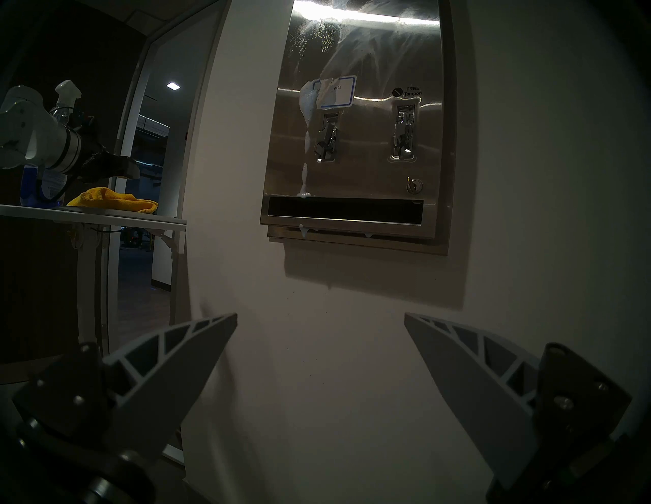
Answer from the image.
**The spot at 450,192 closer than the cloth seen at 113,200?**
yes

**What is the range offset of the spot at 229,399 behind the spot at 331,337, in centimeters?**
10

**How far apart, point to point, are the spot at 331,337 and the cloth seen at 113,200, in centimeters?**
57

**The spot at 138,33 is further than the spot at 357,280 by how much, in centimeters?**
90

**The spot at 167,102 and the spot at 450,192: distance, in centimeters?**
397

